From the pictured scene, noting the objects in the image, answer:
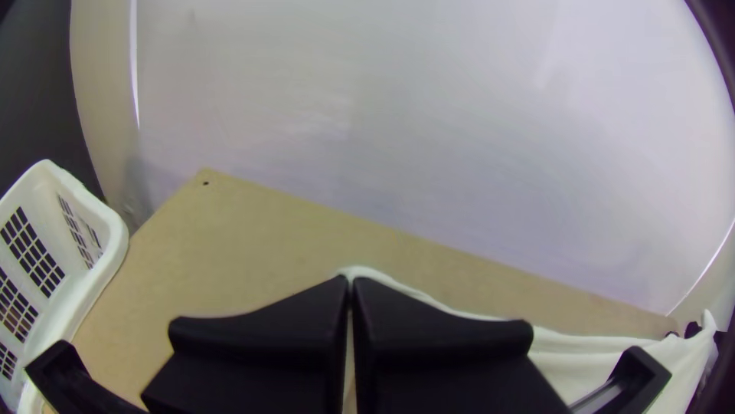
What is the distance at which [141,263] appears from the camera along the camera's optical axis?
0.182 metres

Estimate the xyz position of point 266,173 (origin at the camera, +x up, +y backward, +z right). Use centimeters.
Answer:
(6.7, -44.1, -14.3)

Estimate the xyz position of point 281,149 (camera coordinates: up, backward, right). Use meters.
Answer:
(0.099, -0.405, -0.108)

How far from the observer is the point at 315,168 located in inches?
16.12

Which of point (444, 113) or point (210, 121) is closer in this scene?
point (444, 113)

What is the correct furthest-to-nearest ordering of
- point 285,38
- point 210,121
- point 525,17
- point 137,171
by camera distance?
point 137,171, point 210,121, point 285,38, point 525,17

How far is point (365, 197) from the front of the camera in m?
0.417

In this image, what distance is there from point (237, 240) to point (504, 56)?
361mm

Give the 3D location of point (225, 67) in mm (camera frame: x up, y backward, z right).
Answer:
(227, -337, -194)

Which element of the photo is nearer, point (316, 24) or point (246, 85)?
point (316, 24)

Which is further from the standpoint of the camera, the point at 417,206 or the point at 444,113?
the point at 417,206

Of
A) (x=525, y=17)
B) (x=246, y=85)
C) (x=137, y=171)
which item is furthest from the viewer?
(x=137, y=171)

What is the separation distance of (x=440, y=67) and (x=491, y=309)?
0.913 ft

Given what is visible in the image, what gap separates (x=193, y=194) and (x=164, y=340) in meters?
0.167

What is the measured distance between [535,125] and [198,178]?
43.6 centimetres

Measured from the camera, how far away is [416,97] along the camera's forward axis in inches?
12.03

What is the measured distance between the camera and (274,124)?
0.382 m

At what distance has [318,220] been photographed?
26.9cm

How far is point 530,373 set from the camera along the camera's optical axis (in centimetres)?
3.4

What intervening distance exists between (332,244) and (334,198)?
191 mm

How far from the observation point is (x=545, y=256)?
38.3 cm

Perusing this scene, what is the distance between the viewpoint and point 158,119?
1.443 feet

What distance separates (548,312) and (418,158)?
0.268m
